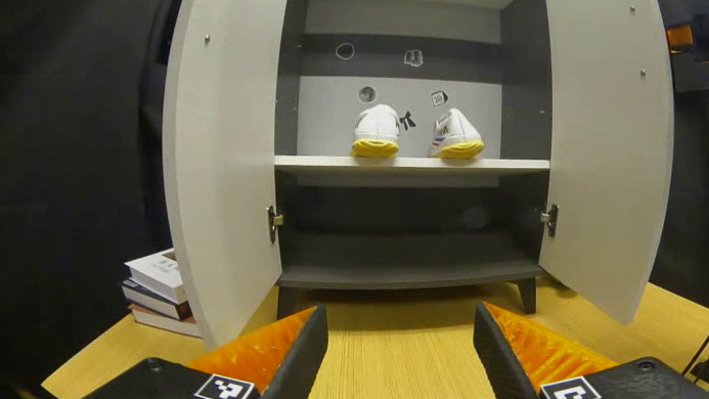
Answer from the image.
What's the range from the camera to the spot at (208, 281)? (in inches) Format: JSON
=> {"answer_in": 12.3}
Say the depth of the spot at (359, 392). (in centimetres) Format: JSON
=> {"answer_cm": 37.8}
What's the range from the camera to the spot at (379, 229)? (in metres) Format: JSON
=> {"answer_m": 0.725}
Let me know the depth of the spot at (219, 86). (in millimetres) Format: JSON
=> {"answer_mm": 314}
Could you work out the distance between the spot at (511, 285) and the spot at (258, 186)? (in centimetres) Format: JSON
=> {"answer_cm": 54.7}
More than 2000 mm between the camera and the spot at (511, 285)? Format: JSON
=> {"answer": false}
